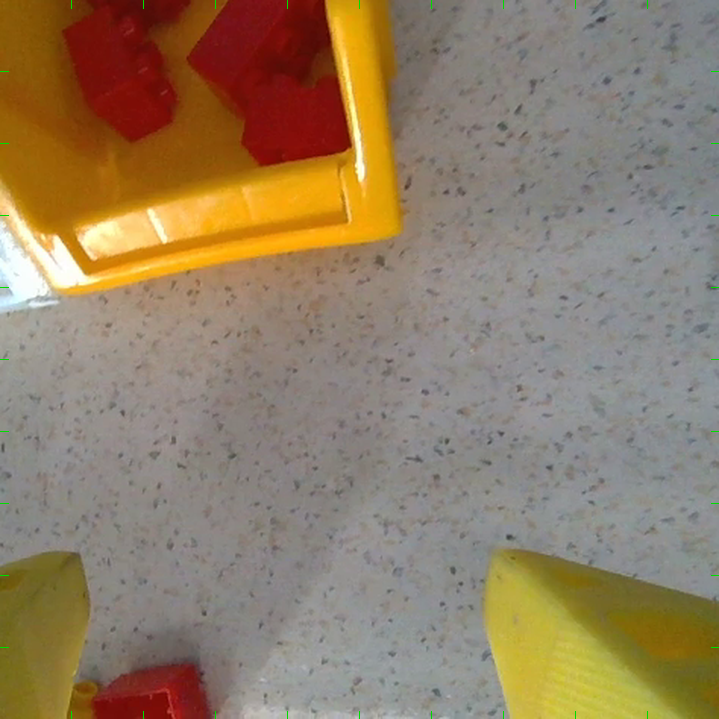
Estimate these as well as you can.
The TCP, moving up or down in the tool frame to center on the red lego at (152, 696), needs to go 12 cm down.
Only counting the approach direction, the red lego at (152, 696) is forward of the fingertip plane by 6 cm.
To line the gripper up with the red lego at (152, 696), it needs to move 4 cm to the left.
